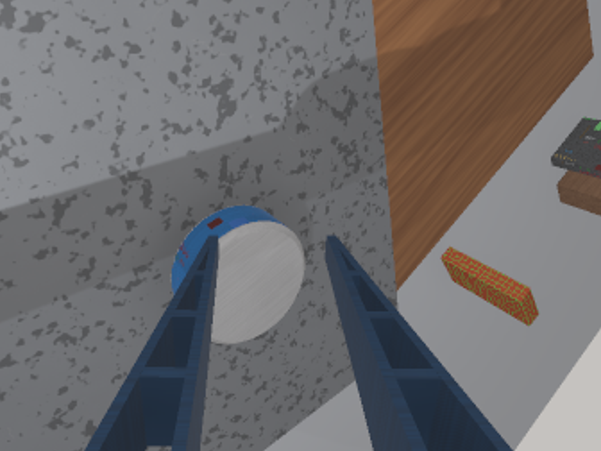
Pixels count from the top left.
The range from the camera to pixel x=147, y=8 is 19cm.
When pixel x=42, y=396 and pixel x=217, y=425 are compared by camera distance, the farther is pixel x=217, y=425.
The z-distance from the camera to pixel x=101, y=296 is 25cm.
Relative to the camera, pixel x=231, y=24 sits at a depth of 22cm.
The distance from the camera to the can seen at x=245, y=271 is 26cm.
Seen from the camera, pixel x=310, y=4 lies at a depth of 25cm.
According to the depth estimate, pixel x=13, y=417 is 25cm from the camera.
